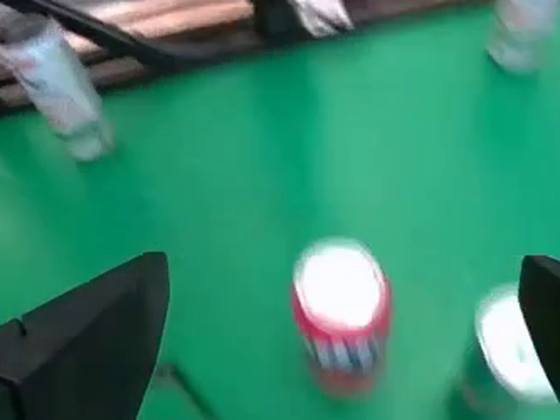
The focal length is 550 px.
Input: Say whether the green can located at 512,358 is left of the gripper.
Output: Nope
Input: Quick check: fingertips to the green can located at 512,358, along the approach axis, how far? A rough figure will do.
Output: Looks like 14cm.
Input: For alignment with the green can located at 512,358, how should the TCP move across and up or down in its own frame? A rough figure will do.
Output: It's 11cm right and 13cm down in the gripper's frame.
